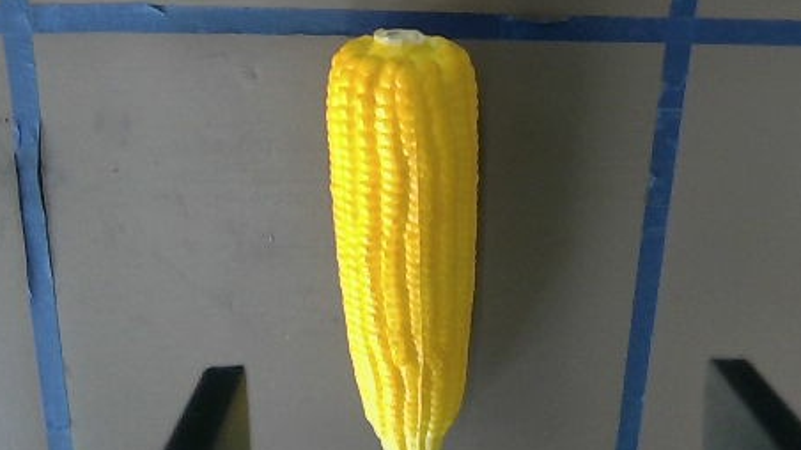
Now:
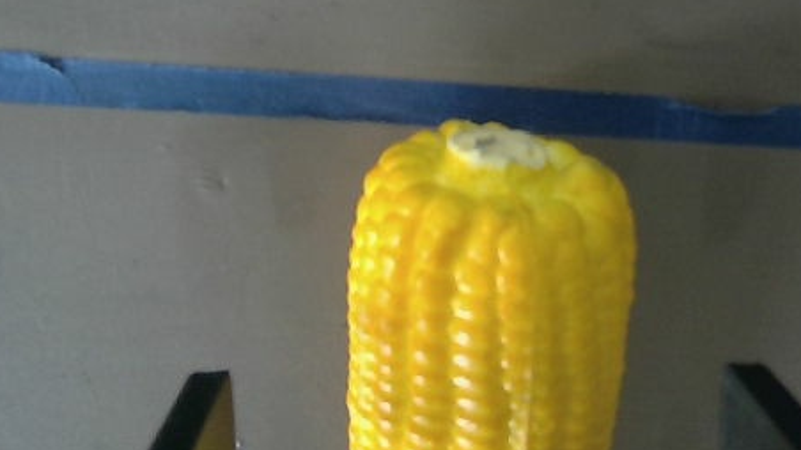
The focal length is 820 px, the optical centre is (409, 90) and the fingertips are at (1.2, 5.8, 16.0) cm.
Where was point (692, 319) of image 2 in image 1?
[535, 149]
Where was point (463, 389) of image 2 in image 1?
[384, 156]
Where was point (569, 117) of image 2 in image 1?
[450, 28]
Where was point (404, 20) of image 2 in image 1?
out of view
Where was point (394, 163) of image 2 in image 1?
[346, 48]
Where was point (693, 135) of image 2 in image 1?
[523, 36]
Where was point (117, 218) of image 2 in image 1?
[196, 99]
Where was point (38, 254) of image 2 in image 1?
[151, 122]
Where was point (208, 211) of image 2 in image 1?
[247, 92]
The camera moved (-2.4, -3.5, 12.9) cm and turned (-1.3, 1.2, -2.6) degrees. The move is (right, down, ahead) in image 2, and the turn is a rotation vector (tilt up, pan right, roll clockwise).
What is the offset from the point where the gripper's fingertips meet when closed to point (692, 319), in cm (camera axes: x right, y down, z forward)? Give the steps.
Match in image 1: (535, 149)
Lens distortion: small
Corrected for the turn = (535, 149) rotated by (1.3, -1.2, 2.6) degrees = (515, 135)
Parallax in y = 135 - 319 = -184 px
Pixels from centre = 135 - 90 = 45 px
Depth = (focal length * move down - pixels from centre * move ahead) / parallax = (820 * (-3.5) - 45 * 12.9) / (-184) = (-2870 - 580.5) / (-184) = -3450.5 / (-184) = 18.8 cm
Right of the camera = (x - centre x) * depth / focal length = (692 - 409) * 18.8 / 820 = 6.5 cm
Down from the camera = (y - centre y) * depth / focal length = (319 - 90) * 18.8 / 820 = 5.3 cm
From the fingertips = (right, down, depth) - fingertips = (6.5, 5.3, 18.8) - (1.2, 5.8, 16.0) = (5.3, -0.5, 2.8) cm
Between the fingers? no
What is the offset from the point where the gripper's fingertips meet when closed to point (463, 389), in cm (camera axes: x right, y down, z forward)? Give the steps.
Match in image 1: (384, 156)
Lens distortion: small
Corrected for the turn = (384, 156) rotated by (1.3, -1.2, 2.6) degrees = (364, 136)
Parallax in y = 136 - 389 = -253 px
Pixels from centre = 136 - 90 = 46 px
Depth = (focal length * move down - pixels from centre * move ahead) / parallax = (820 * (-3.5) - 46 * 12.9) / (-253) = (-2870 - 593.4) / (-253) = -3463.4 / (-253) = 13.7 cm
Right of the camera = (x - centre x) * depth / focal length = (463 - 409) * 13.7 / 820 = 0.9 cm
Down from the camera = (y - centre y) * depth / focal length = (389 - 90) * 13.7 / 820 = 5.0 cm
From the fingertips = (right, down, depth) - fingertips = (0.9, 5.0, 13.7) - (1.2, 5.8, 16.0) = (-0.3, -0.8, -2.3) cm
Between the fingers? maybe
